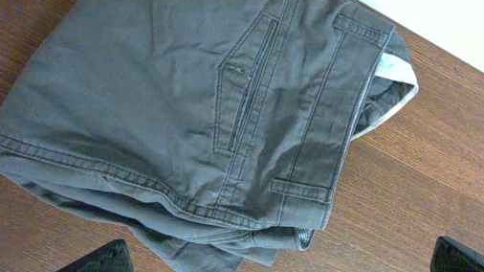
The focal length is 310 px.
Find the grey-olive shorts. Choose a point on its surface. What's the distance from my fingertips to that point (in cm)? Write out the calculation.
Where the fingertips would meet: pixel (281, 255), depth: about 9.5 cm
Grey-olive shorts: pixel (203, 85), depth: about 25.5 cm
Ahead = object depth - fingertip depth = 25.5 - 9.5 = 16.0 cm
Right of the fingertips: about -6.6 cm
Down from the fingertips: about -8.3 cm
Distance = sqrt(ahead^2 + right^2 + down^2) = sqrt(16.0^2 + (-6.6)^2 + (-8.3)^2) = 19.2 cm
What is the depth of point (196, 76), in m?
0.255
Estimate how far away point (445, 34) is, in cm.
34.2
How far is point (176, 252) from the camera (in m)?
0.246
